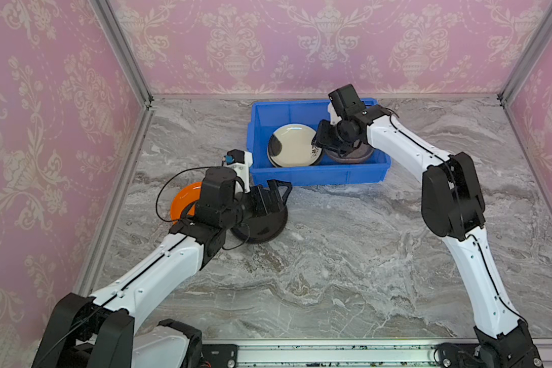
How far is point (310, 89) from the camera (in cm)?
125.5
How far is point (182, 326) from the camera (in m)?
0.67
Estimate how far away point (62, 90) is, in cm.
86.6
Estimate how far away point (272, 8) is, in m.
1.02
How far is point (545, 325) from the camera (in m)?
0.80
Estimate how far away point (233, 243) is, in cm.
91.8
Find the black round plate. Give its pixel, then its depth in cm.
(253, 231), 91.9 cm
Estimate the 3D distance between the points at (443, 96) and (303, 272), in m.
0.75
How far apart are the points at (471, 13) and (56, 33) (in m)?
1.04
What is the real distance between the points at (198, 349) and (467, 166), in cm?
57.9
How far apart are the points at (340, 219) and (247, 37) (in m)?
0.58
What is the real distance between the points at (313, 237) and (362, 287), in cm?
16.2
